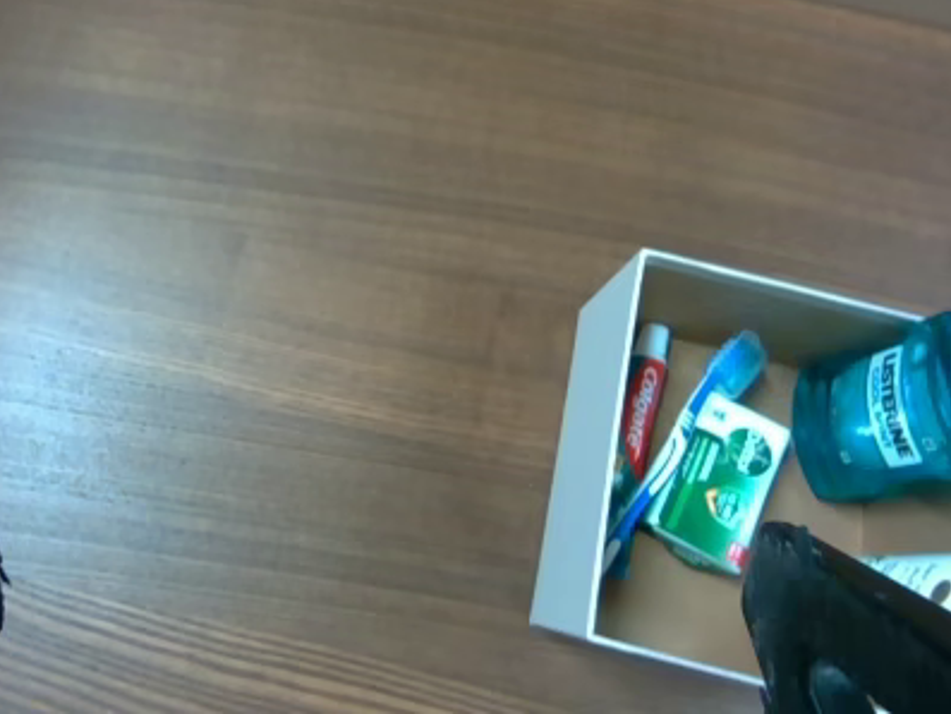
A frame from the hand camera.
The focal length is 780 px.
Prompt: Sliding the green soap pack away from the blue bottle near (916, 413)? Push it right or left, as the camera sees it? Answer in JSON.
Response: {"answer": "left"}

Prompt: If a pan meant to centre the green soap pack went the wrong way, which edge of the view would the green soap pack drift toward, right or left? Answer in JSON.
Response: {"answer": "right"}

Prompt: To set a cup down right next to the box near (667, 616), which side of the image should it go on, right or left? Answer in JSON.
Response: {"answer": "right"}

